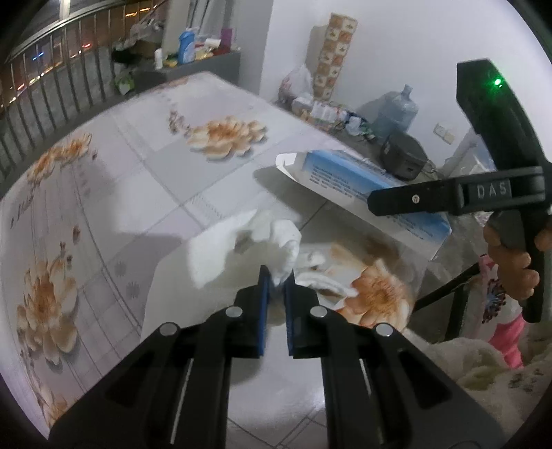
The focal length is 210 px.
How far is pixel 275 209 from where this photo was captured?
20.9 centimetres

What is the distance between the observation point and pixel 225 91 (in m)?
0.36

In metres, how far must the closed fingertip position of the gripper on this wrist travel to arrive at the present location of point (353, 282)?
0.08

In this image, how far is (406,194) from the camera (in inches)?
4.68

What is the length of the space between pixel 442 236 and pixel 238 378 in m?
0.18

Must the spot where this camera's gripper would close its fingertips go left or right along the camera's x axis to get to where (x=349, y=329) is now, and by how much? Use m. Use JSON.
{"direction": "right", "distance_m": 0.027}

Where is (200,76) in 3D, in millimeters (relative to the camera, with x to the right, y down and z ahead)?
(-181, -337, 390)

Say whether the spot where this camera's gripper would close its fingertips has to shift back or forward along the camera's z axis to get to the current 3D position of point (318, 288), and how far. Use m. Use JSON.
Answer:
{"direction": "forward", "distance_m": 0.030}

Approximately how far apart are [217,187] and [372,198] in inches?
5.94

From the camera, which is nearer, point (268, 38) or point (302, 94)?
point (268, 38)

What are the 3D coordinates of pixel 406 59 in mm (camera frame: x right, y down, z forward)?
(900, -1118, 947)

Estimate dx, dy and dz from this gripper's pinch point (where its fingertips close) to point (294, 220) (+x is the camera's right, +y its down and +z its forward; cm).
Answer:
(1.6, -3.4, 7.3)

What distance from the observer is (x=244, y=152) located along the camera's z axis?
0.25 metres

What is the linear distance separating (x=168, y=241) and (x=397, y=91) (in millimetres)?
1685

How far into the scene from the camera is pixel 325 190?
173mm

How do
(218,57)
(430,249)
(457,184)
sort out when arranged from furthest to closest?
1. (218,57)
2. (430,249)
3. (457,184)

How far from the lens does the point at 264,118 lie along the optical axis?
0.32m

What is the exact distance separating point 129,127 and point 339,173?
330 mm

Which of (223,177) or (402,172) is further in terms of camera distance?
(402,172)

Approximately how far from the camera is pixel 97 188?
0.19 meters

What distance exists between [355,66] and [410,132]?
0.65 metres

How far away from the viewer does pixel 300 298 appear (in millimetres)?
90

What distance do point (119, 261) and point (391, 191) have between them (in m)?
0.23

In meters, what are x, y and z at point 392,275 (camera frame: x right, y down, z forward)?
(0.112, 0.054, 0.180)

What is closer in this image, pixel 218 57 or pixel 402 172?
pixel 218 57

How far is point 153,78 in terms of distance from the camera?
722 millimetres

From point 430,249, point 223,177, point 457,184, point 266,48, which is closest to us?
point 457,184
